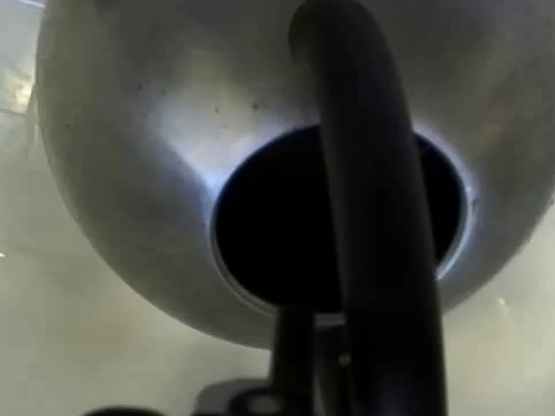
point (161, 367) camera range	40.0 centimeters
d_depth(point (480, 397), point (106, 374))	8.0 centimeters
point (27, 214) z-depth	38.5 centimeters
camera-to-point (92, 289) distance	40.4 centimeters
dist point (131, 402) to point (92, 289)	5.8 centimeters
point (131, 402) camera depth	38.3 centimeters
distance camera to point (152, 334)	40.7 centimeters
